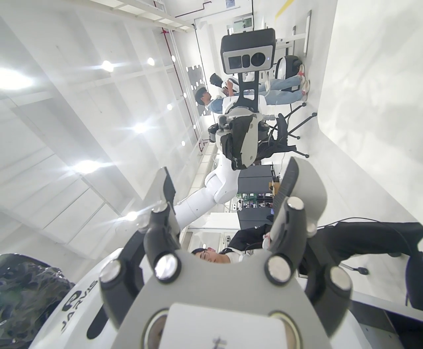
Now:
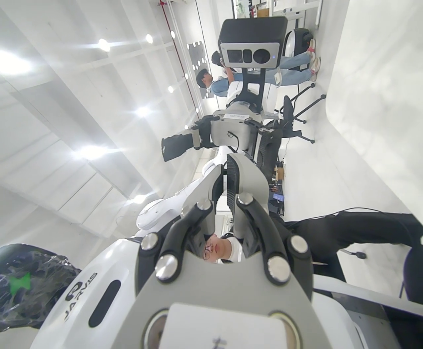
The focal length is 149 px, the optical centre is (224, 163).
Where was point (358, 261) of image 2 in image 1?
[361, 277]
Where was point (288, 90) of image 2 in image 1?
[282, 109]
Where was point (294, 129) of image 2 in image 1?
[288, 144]
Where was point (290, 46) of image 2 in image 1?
[282, 70]
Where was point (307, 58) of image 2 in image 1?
[297, 81]
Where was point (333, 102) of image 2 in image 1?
[325, 111]
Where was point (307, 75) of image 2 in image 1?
[298, 95]
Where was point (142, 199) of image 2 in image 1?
[134, 216]
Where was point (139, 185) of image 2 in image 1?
[133, 201]
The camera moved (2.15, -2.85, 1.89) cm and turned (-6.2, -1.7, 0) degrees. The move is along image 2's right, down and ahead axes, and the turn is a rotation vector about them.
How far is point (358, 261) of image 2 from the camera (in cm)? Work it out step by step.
In image 1: (361, 277)
Lens distortion: small
Without the rotation = (361, 277) rotated by (6.2, 1.7, 0) degrees = (359, 256)
Parallax in y = 256 - 261 = -5 px, too small to triangulate
Depth: about 129.8 cm
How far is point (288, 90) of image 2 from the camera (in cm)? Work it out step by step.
In image 1: (282, 109)
Lens distortion: small
Without the rotation = (282, 109) rotated by (6.2, 1.7, 0) degrees = (290, 89)
Parallax in x = 290 - 288 = 2 px, too small to triangulate
Depth: about 307.3 cm
